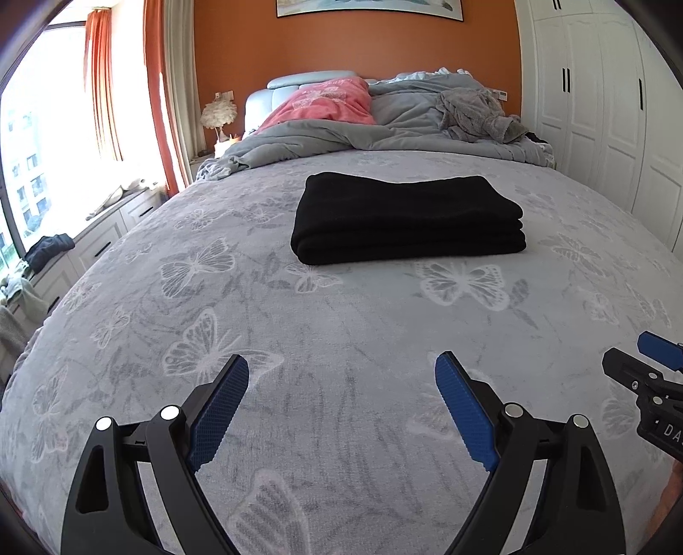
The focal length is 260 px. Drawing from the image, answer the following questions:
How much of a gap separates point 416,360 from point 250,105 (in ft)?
6.372

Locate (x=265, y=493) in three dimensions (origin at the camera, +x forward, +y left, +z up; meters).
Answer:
(0.120, 0.048, -0.127)

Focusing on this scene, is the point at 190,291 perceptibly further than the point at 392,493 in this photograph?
Yes

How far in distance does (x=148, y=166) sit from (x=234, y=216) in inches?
64.63

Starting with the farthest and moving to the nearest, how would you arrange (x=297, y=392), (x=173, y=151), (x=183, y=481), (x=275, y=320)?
1. (x=173, y=151)
2. (x=275, y=320)
3. (x=297, y=392)
4. (x=183, y=481)

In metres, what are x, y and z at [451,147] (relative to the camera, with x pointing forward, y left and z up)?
(0.997, -0.488, 0.620)

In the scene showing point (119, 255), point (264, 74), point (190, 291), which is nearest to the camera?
point (190, 291)

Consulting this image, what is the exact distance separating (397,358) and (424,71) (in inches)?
84.80

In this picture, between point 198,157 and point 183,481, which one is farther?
point 198,157

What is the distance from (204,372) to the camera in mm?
192

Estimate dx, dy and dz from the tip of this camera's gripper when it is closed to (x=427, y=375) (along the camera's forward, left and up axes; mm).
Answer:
(55, -65, -33)

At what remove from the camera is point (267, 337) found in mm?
224

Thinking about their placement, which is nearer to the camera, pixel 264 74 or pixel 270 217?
pixel 270 217

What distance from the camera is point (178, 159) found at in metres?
1.402

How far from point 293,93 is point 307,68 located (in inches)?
21.75

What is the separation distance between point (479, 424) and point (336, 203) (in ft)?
1.047

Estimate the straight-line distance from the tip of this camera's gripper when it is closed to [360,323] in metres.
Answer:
0.104

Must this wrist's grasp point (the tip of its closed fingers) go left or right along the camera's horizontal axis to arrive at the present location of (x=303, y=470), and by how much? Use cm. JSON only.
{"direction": "left", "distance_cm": 2.4}

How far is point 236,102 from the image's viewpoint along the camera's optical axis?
162.7 cm

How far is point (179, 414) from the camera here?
0.213 ft

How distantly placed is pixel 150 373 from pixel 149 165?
1.915 m

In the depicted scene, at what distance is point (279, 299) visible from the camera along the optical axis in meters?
0.264

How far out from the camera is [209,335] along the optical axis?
8.94 inches

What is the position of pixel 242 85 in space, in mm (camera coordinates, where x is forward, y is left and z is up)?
(1539, 799, 1595)

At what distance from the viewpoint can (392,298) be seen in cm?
25.9

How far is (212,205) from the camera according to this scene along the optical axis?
0.538 meters

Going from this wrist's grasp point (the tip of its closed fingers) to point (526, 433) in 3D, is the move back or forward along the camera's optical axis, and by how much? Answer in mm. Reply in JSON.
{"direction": "back", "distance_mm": 75}
